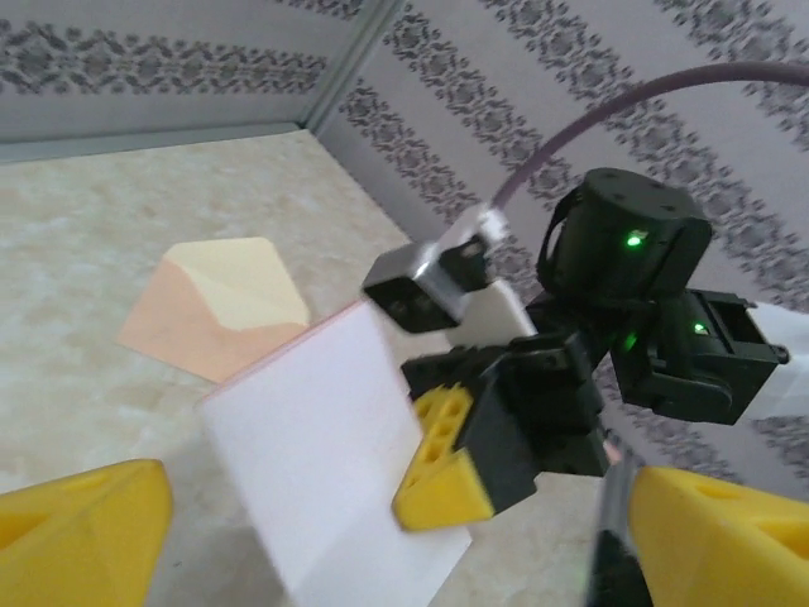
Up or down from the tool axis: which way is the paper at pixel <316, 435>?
down
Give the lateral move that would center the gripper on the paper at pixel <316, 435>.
left 30 millimetres
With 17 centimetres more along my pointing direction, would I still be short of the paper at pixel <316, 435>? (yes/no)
no
